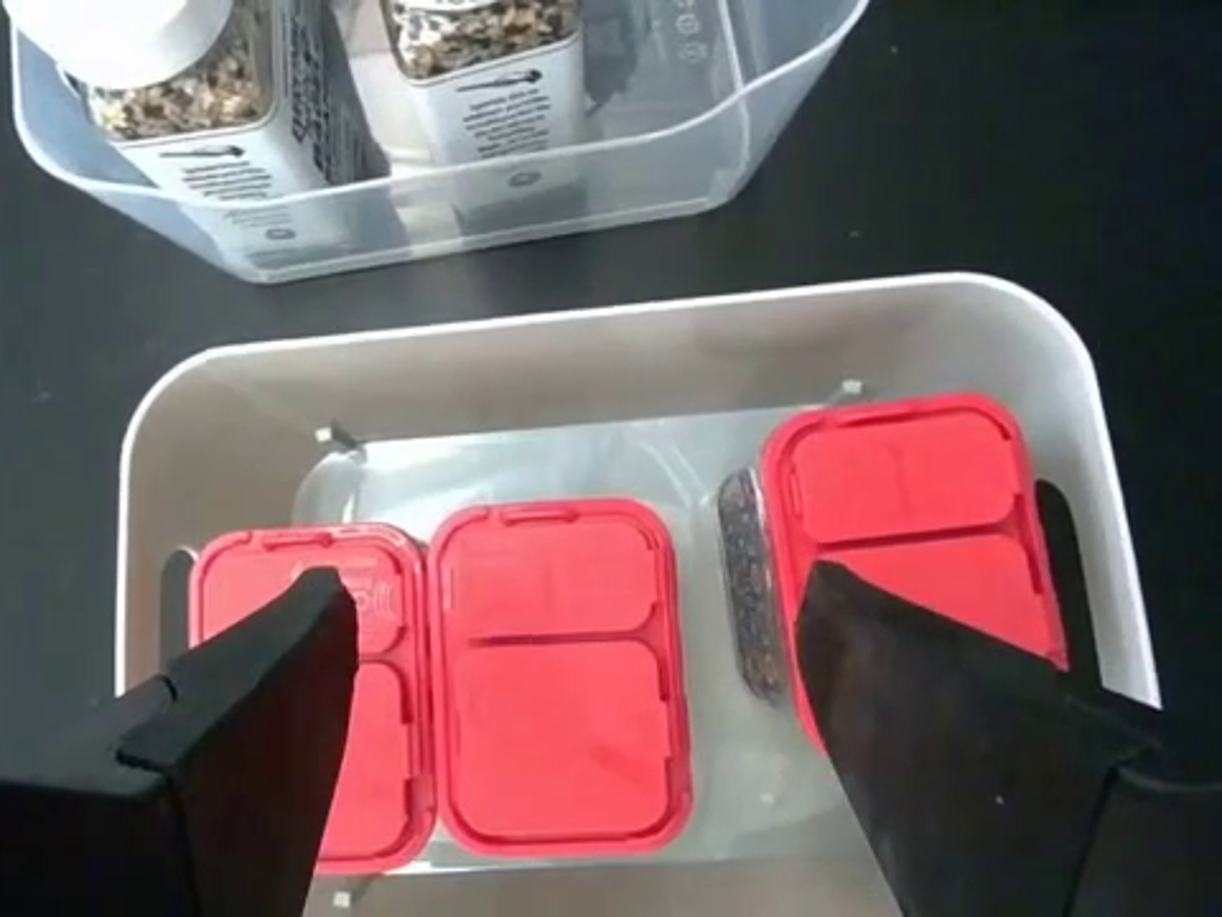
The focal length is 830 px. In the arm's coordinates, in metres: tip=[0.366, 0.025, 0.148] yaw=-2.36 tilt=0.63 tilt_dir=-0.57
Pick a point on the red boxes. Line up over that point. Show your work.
Red boxes: pixel (553, 676)
Spot straight below the gripper: (593, 632)
Gap right in the image ≈ -0.008 m
Gap up in the image ≈ -0.008 m
Image right, in the arm's axes = (cos(yaw), sin(yaw)) = (cos(-2.36), sin(-2.36)) = (-0.710, -0.704)
Image up, in the arm's axes = (-sin(yaw), cos(yaw)) = (0.704, -0.710)
Move = gap right · image right + gap up · image up = -0.008 · (-0.710, -0.704) + (-0.008) · (0.704, -0.710) = (0.000, 0.011) m
Goal = tip + move = (0.366, 0.025) + (0.000, 0.011) = (0.366, 0.036) m
Length of the move = √(0.000² + 0.011²) = 0.011 m
Already lined up (within 0.02 m)? 0.011 < 0.02, so yes
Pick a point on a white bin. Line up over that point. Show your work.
White bin: pixel (619, 337)
Spot straight below the gripper: (593, 632)
Gap right in the image ≈ 0.008 m
Gap up in the image ≈ 0.063 m
Image right, in the arm's axes = (cos(yaw), sin(yaw)) = (cos(-2.36), sin(-2.36)) = (-0.710, -0.704)
Image up, in the arm's axes = (-sin(yaw), cos(yaw)) = (0.704, -0.710)
Move = gap right · image right + gap up · image up = 0.008 · (-0.710, -0.704) + 0.063 · (0.704, -0.710) = (0.039, -0.050) m
Goal = tip + move = (0.366, 0.025) + (0.039, -0.050) = (0.405, -0.025) m
Length of the move = √(0.039² + (-0.050)²) = 0.063 m
Already lined up (within 0.02 m)? 0.063 ≥ 0.02, so no
